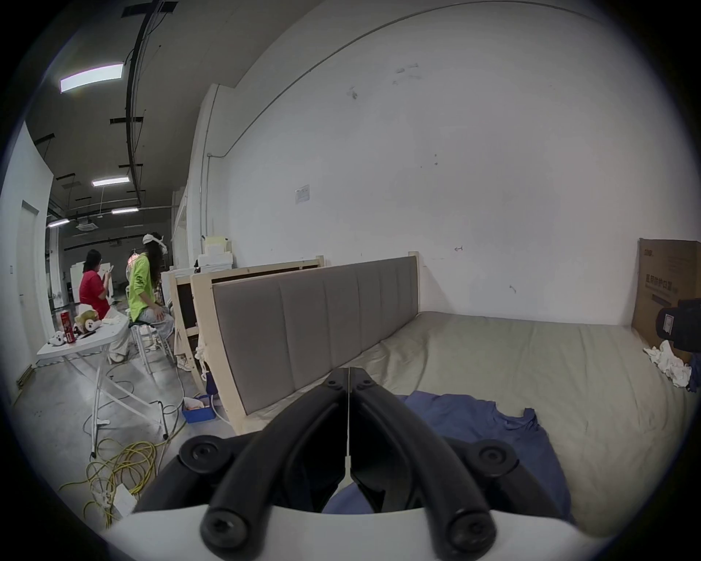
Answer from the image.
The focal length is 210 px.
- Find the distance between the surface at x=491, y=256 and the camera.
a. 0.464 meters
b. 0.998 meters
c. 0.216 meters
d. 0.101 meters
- b
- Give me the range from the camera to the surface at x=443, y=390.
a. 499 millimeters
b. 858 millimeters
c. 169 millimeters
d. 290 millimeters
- a
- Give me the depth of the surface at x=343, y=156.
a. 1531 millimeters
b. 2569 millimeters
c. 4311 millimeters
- a
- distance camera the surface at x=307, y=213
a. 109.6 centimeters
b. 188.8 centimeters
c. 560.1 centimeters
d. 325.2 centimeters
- b
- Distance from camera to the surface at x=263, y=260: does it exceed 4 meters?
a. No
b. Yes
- a
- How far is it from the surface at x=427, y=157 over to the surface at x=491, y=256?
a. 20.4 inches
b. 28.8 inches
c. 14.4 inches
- b
